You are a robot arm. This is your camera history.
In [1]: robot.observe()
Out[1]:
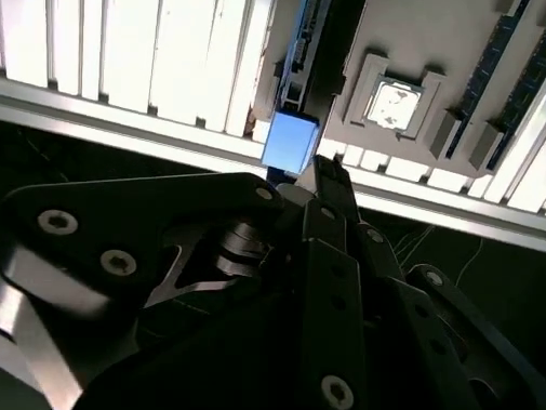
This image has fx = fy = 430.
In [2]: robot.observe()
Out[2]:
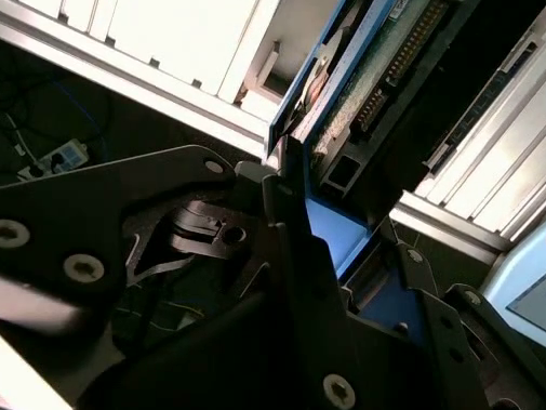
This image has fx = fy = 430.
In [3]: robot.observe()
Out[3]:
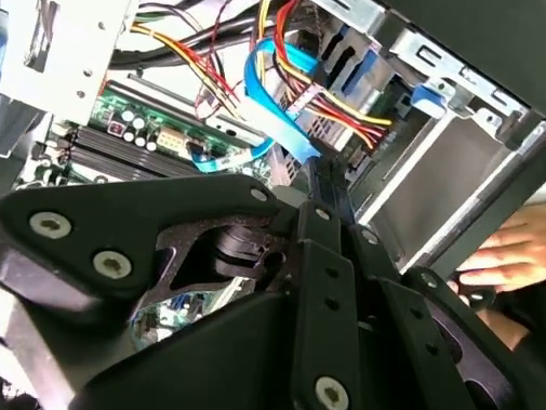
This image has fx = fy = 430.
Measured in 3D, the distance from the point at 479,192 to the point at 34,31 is 22 cm.
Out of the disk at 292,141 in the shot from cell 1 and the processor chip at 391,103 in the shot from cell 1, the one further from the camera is the processor chip.
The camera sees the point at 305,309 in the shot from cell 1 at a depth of 8 cm.
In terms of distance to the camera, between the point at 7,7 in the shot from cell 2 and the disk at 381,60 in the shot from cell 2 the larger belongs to the point at 7,7 in the shot from cell 2.
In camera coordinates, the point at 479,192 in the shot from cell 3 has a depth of 23 cm.
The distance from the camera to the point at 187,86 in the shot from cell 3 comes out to 34 cm.
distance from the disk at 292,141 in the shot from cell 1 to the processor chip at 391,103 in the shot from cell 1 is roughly 16 cm
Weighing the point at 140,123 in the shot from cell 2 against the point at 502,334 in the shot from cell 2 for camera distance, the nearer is the point at 502,334 in the shot from cell 2.
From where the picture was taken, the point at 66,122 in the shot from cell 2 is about 128 cm away.
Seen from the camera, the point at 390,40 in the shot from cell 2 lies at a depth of 12 cm.
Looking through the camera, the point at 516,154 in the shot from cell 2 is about 42 cm away.
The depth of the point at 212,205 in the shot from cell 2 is 11 cm.
